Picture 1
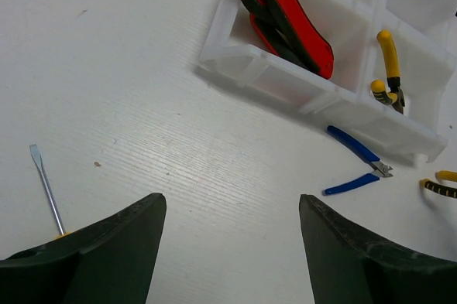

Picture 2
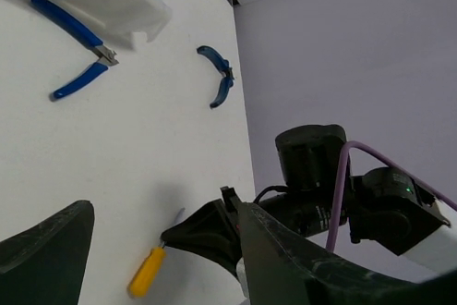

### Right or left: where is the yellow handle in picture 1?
right

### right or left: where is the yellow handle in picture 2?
left

